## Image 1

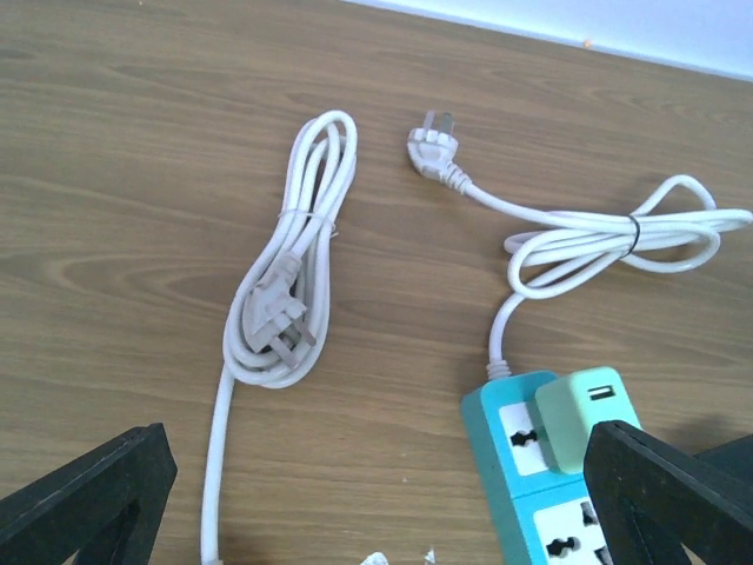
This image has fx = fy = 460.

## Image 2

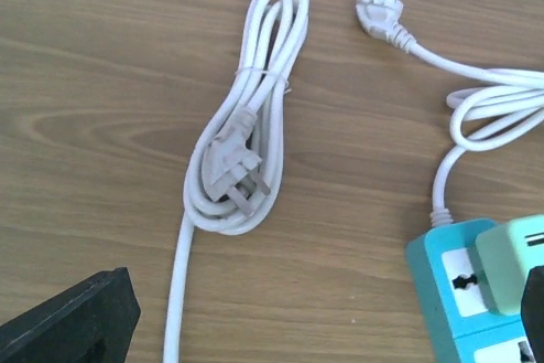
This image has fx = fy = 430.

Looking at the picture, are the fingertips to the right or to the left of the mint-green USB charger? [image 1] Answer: left
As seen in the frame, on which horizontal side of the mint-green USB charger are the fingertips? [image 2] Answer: left
